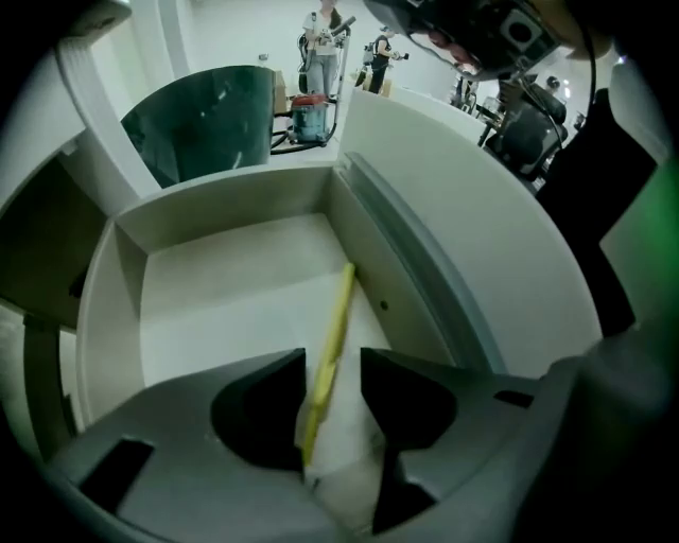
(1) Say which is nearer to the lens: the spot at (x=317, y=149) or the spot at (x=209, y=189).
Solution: The spot at (x=209, y=189) is closest.
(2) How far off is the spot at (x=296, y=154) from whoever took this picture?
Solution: The camera is 1113 mm from the spot at (x=296, y=154).
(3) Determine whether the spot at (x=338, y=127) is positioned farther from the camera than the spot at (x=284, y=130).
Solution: yes
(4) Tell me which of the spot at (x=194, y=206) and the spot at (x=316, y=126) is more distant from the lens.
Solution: The spot at (x=316, y=126) is the farther one.
